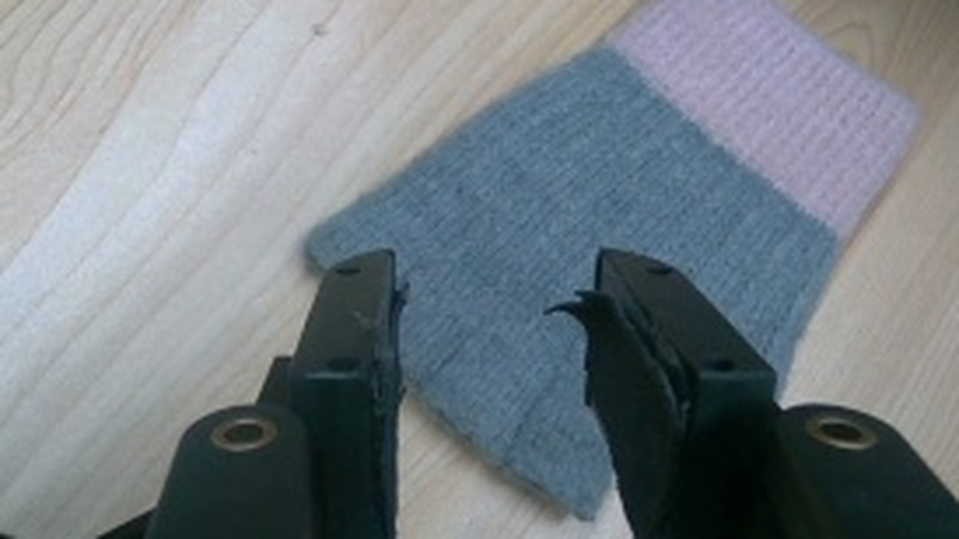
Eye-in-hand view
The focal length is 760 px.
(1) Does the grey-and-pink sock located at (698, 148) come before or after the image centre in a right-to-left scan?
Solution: before
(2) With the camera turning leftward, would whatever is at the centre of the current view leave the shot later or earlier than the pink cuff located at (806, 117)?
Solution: later
